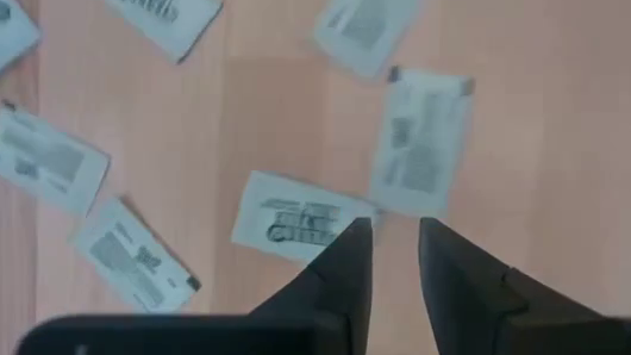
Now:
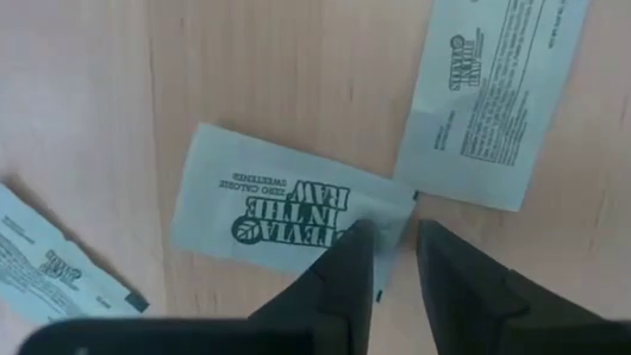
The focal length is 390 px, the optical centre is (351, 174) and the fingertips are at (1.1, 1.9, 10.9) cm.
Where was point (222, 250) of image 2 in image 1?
[260, 246]
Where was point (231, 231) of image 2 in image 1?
[266, 234]
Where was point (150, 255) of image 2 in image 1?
[210, 253]
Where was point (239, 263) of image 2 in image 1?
[270, 255]
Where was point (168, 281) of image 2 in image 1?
[219, 268]
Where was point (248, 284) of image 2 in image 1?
[269, 271]
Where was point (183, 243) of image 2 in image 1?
[238, 242]
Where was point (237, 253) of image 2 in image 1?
[269, 248]
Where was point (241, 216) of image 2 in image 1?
[272, 224]
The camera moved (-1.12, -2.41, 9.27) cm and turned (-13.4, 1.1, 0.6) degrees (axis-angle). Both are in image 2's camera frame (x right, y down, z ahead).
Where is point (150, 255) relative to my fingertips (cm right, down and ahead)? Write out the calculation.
In image 1: (210, 253)
Lens distortion: small
With the camera's turn undone = (210, 253) rotated by (13.4, -1.1, -0.6) degrees = (205, 162)
Shift in y = 162 - 255 = -93 px
Pixels from centre = 162 - 174 = -12 px
Depth = (focal length · move down - pixels from centre · move ahead) / shift = (390 · (-2.41) - (-12) · 9.27) / (-93) = (-939.9 - (-111.24)) / (-93) = -828.66 / (-93) = 8.9 cm
Right of the camera = (x - centre x) · depth / focal length = (150 - 351) · 8.9 / 390 = -4.6 cm
Down from the camera = (y - centre y) · depth / focal length = (255 - 174) · 8.9 / 390 = 1.8 cm
From the fingertips = (right, down, depth) - fingertips = (-4.6, 1.8, 8.9) - (1.1, 1.9, 10.9) = (-5.7, -0.1, -2.0) cm
Would closing now pinch that exact spot? no
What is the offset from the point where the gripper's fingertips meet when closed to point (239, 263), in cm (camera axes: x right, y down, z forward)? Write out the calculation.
In image 1: (270, 255)
Lens distortion: small
With the camera's turn undone = (270, 255) rotated by (13.4, -1.1, -0.6) degrees = (264, 164)
Shift in y = 164 - 263 = -99 px
Pixels from centre = 164 - 174 = -10 px
Depth = (focal length · move down - pixels from centre · move ahead) / shift = (390 · (-2.41) - (-10) · 9.27) / (-99) = (-939.9 - (-92.7)) / (-99) = -847.2 / (-99) = 8.6 cm
Right of the camera = (x - centre x) · depth / focal length = (239 - 351) · 8.6 / 390 = -2.5 cm
Down from the camera = (y - centre y) · depth / focal length = (263 - 174) · 8.6 / 390 = 2.0 cm
From the fingertips = (right, down, depth) - fingertips = (-2.5, 2.0, 8.6) - (1.1, 1.9, 10.9) = (-3.6, 0.1, -2.3) cm
Would closing now pinch that exact spot? maybe
